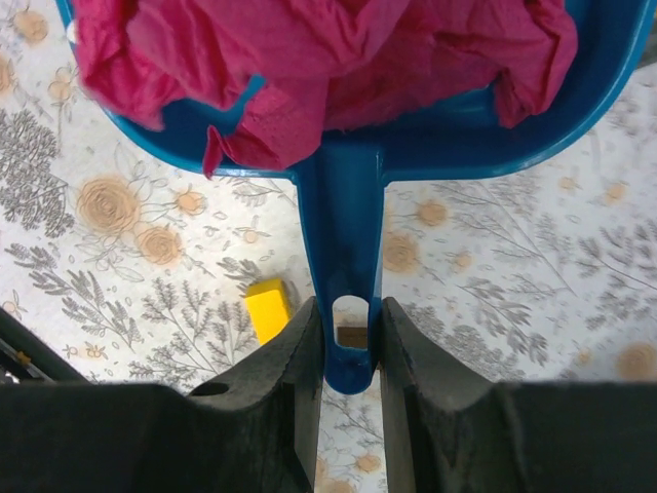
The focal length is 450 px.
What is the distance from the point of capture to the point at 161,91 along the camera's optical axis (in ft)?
0.265

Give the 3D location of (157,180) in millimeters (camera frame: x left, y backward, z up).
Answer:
(117, -311, 45)

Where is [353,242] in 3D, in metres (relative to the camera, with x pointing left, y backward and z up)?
(-0.007, -0.116, 0.001)

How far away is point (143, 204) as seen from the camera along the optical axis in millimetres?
315

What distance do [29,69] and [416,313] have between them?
0.311 m

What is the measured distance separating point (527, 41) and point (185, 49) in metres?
0.058

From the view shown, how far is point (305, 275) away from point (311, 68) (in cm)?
27.3

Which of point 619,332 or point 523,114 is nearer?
point 523,114

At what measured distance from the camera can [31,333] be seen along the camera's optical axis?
337 millimetres

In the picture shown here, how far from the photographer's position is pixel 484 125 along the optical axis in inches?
3.95

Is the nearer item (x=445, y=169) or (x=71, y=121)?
(x=445, y=169)

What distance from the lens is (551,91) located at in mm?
84

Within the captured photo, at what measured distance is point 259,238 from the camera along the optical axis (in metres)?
0.325

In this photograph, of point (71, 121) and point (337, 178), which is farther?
point (71, 121)

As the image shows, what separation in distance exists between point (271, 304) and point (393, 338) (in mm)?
216

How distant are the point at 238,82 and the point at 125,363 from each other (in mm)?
326

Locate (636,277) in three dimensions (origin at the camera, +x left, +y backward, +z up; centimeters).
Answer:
(-25.6, -35.0, -2.6)

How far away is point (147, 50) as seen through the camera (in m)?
0.070

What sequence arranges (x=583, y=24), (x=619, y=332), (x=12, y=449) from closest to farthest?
(x=12, y=449) < (x=583, y=24) < (x=619, y=332)

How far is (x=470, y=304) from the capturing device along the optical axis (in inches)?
13.69

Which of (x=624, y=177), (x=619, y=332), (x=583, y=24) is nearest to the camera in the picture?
(x=583, y=24)

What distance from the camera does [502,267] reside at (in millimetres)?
342

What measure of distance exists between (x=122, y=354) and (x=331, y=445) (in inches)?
7.15
